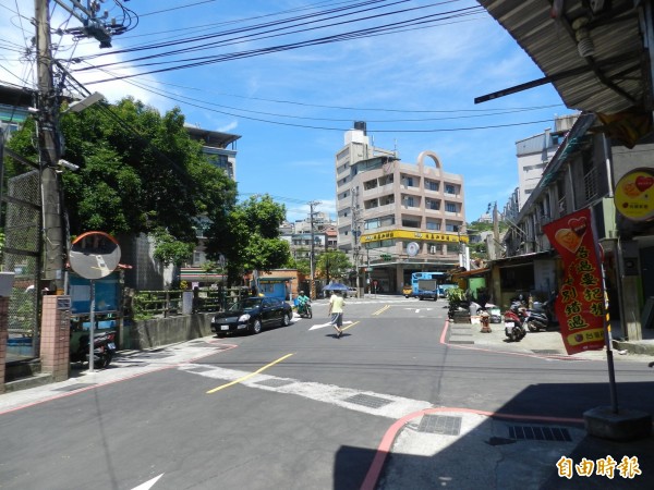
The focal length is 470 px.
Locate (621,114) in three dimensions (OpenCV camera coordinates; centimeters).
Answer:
(309, -137, 495)

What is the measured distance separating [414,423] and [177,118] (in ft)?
57.6

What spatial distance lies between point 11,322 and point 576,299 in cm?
1118

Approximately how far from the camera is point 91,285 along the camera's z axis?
12.0 meters

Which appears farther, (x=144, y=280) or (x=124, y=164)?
(x=144, y=280)

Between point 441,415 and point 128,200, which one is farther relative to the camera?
point 128,200

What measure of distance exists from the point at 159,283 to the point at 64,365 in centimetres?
1621

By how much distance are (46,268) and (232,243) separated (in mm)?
13477

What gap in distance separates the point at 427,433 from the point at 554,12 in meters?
4.75

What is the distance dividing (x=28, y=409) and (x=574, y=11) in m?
9.56

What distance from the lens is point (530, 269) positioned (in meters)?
29.2

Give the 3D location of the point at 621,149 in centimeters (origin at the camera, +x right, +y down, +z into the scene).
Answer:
(843, -273, 1348)

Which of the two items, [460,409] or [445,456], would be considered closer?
[445,456]

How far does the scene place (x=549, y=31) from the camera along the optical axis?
4.57 m

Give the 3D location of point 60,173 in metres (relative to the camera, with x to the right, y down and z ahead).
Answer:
(-6.44, -1.73, 11.40)

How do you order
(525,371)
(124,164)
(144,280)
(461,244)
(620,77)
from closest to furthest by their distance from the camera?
(620,77), (525,371), (124,164), (144,280), (461,244)

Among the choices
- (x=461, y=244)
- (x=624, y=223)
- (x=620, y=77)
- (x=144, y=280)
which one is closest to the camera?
(x=620, y=77)

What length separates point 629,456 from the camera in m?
4.75

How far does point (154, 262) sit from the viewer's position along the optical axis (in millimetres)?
26234

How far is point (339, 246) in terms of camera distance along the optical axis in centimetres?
7919

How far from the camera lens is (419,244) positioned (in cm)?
6750

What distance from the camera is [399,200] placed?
65.8 m

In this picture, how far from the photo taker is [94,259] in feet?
38.7
